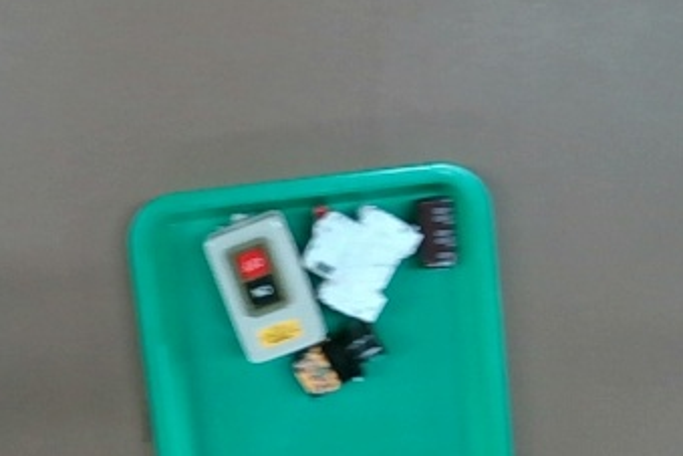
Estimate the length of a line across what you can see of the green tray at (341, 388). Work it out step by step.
True span ≈ 26.4 cm
Edge pixels: (151, 410), (503, 370)
Span in pixels = √((503 - 151)² + (410 - 370)²) = 354 px
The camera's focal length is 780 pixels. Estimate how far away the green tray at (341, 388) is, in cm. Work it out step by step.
Distance = focal length · true span / span in pixels = 780 · 26.4 / 354 = 58.2 cm
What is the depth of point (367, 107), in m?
0.578
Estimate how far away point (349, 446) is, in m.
0.613
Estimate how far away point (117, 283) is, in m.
0.603
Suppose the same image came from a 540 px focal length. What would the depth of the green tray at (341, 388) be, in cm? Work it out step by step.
Distance = focal length · true span / span in pixels = 540 · 26.4 / 354 = 40.3 cm
